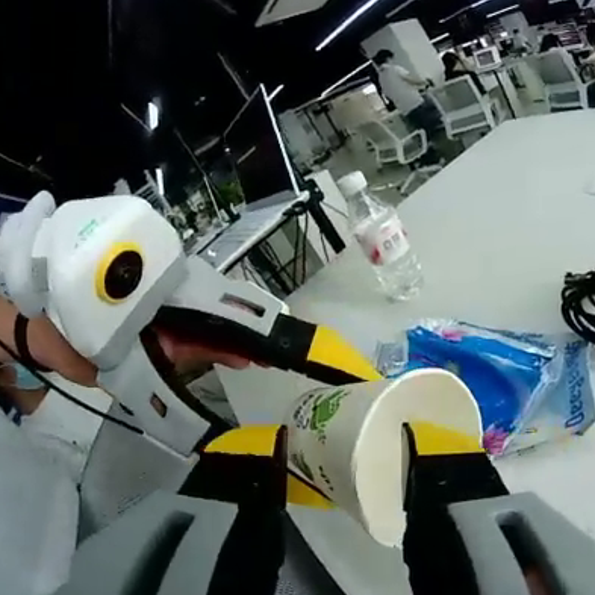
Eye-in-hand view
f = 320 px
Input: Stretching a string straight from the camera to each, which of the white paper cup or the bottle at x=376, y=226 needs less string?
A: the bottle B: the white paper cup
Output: B: the white paper cup
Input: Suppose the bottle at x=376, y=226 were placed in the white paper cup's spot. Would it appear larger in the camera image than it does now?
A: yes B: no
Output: A: yes
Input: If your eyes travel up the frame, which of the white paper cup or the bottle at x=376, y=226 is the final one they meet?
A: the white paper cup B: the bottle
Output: B: the bottle
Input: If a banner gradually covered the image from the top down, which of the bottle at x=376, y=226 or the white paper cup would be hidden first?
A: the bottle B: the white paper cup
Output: A: the bottle
